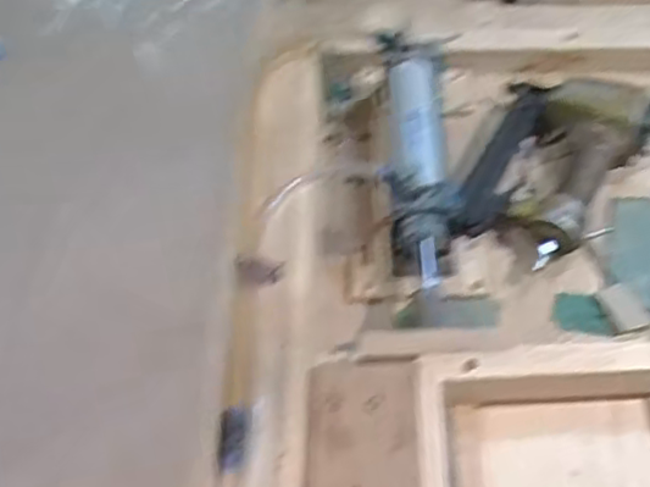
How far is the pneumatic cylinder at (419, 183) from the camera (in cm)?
73.6
